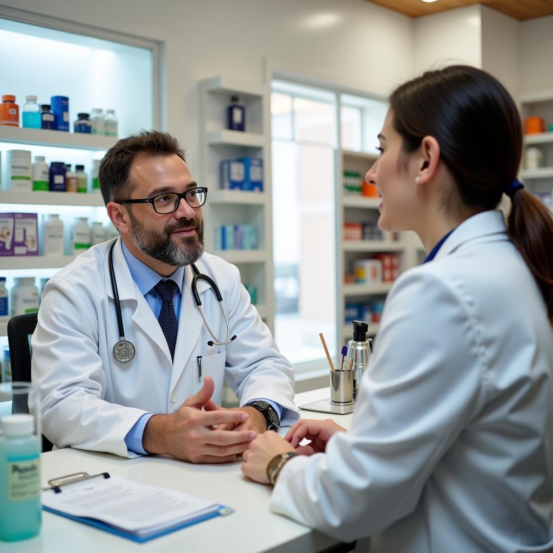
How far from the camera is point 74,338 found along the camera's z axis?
168 cm

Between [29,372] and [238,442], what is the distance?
816 millimetres

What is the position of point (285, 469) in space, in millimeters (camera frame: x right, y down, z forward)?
(15, 333, 1141)

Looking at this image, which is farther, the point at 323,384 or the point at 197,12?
the point at 323,384

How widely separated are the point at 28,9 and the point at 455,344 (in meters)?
2.75

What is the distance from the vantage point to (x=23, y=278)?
2945mm

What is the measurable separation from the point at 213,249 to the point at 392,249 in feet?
5.99

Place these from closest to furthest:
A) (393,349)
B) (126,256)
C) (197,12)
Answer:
(393,349) → (126,256) → (197,12)

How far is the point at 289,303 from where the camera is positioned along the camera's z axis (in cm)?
453

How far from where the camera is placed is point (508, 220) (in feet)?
3.80

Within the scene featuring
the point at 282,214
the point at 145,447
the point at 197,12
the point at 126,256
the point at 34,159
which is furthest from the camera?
the point at 282,214

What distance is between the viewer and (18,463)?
0.99 meters

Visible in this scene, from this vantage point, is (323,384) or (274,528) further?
(323,384)

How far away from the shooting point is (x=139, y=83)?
3.55m

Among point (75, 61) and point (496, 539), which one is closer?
point (496, 539)

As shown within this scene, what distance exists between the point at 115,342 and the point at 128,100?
7.00 feet

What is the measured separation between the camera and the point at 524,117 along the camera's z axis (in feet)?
17.3

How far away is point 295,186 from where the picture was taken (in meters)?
4.50

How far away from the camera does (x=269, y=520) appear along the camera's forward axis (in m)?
1.09

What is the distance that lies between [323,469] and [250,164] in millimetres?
2951

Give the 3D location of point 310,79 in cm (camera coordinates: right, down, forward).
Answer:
(22, -130, 434)

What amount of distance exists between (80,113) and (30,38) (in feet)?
1.36

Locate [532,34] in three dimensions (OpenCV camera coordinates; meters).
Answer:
(2.01, -1.90, 5.19)
